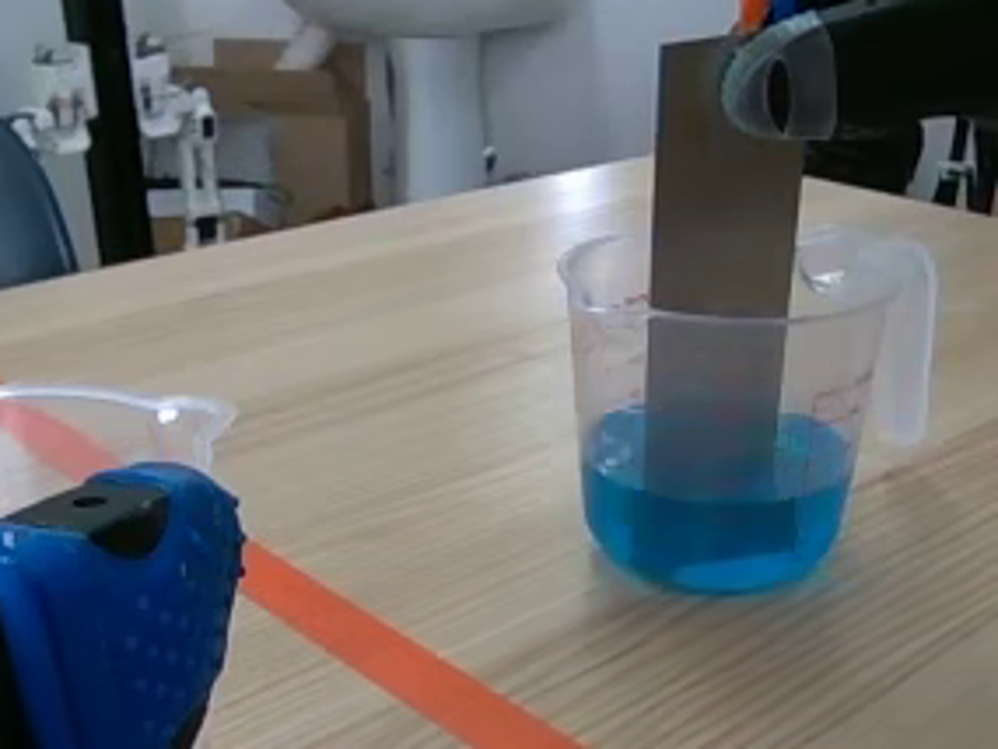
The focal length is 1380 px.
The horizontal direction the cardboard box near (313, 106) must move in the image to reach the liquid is right.
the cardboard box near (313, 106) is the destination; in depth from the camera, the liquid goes farther
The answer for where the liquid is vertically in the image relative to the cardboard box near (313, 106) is down.
